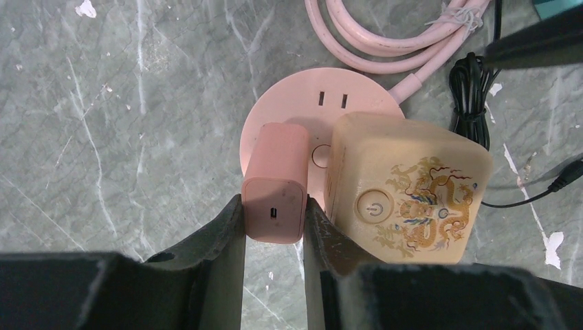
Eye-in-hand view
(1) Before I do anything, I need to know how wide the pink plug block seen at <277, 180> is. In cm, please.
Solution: 2.6 cm
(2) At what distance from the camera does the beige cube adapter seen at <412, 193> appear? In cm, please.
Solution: 11.4 cm
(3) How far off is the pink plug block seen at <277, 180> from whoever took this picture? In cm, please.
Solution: 12.2 cm
